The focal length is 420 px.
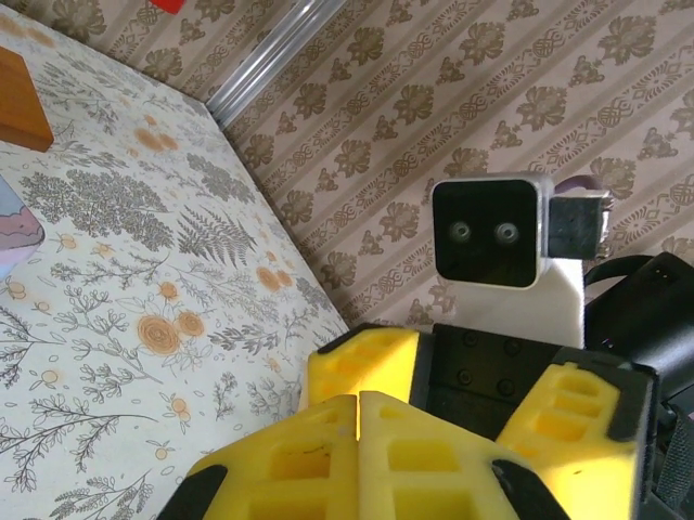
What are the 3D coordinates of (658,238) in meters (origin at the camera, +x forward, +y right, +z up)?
(0.564, 0.415, 0.029)

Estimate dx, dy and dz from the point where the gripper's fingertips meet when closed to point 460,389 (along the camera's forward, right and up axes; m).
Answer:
(0.071, 0.041, -0.016)

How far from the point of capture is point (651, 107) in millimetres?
571

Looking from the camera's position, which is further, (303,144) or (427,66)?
(303,144)

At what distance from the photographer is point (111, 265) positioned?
36.7cm

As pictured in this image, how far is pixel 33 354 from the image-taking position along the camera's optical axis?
269mm

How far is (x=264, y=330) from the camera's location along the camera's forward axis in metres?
0.49

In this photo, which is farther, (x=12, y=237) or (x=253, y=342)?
(x=253, y=342)

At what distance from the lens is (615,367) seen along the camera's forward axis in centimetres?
12.7

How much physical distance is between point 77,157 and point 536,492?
490 mm

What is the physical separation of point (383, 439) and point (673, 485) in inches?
9.33

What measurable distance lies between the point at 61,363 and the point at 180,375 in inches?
3.64

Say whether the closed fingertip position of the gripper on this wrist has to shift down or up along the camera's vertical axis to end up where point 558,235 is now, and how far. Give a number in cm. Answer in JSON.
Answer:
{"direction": "up", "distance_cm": 4.3}

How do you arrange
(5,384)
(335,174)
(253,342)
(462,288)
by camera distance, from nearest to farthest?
(462,288) → (5,384) → (253,342) → (335,174)

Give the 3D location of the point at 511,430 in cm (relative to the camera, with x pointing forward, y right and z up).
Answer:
(9.8, 3.8, -4.0)

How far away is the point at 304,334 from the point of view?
0.55 meters

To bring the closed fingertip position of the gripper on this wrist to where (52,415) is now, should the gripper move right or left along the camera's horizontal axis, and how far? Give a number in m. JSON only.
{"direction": "left", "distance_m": 0.185}

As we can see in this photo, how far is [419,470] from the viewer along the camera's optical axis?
7.2 centimetres

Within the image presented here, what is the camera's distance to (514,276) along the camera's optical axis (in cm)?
15.9

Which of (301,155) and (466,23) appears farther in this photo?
(301,155)

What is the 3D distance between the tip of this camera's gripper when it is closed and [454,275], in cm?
9.2

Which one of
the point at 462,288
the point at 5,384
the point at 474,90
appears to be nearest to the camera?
the point at 462,288

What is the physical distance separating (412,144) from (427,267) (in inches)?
7.98

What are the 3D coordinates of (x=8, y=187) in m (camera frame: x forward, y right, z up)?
(0.242, -0.198, 0.042)

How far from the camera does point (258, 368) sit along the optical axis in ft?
1.44

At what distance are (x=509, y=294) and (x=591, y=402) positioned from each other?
64mm

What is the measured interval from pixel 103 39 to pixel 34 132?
320 millimetres
